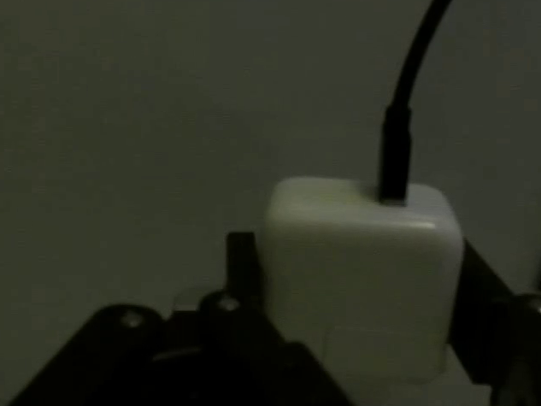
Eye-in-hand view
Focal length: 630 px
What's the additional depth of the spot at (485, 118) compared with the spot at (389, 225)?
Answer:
1.5 inches
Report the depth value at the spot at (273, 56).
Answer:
7.1 inches
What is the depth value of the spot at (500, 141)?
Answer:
7.1 inches
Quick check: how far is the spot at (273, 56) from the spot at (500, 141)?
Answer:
2.7 inches
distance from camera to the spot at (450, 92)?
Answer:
7.0 inches
